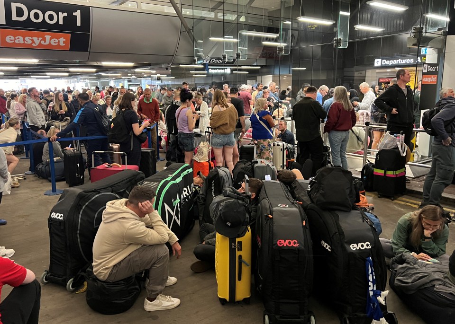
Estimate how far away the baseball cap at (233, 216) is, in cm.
279.3
